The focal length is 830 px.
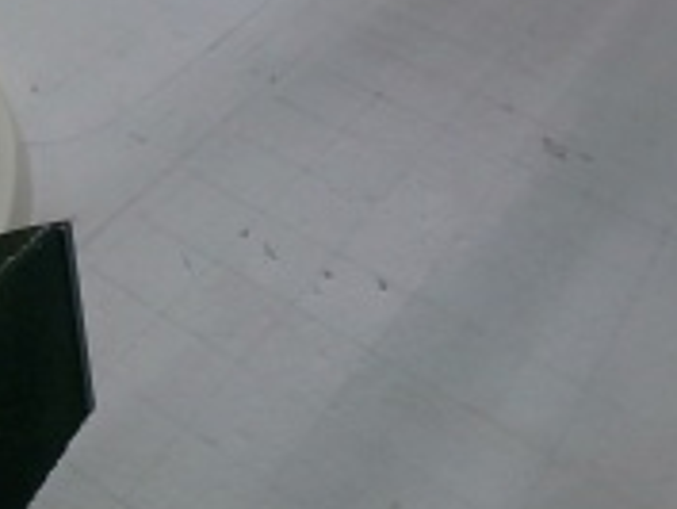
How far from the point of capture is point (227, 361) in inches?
7.79

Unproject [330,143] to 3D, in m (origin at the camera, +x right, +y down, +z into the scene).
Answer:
(-0.002, -0.033, 0.246)

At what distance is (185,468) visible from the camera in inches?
7.12

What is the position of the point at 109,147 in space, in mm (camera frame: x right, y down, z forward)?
(-65, -31, 241)

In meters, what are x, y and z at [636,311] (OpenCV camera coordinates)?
(0.078, 0.015, 0.211)

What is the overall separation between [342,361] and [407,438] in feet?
0.080

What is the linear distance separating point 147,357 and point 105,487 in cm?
3.2

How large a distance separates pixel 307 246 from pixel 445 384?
0.174 feet

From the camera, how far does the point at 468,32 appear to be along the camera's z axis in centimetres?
28.5

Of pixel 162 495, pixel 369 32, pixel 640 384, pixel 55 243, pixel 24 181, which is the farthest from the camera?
pixel 369 32

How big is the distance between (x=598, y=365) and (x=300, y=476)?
77mm

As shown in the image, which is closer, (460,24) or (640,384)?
(640,384)

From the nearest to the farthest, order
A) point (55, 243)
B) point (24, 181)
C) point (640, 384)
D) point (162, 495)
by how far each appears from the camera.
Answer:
1. point (55, 243)
2. point (162, 495)
3. point (640, 384)
4. point (24, 181)

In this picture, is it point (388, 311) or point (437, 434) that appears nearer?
point (437, 434)

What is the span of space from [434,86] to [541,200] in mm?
57

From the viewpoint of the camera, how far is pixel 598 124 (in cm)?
25.8

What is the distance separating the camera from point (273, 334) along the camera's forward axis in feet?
0.665

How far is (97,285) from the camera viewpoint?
210 mm

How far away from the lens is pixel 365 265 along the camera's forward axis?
0.218 meters

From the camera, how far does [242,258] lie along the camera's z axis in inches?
8.57

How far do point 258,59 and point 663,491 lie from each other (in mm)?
176

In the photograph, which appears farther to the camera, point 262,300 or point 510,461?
point 262,300

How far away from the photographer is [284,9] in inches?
11.32
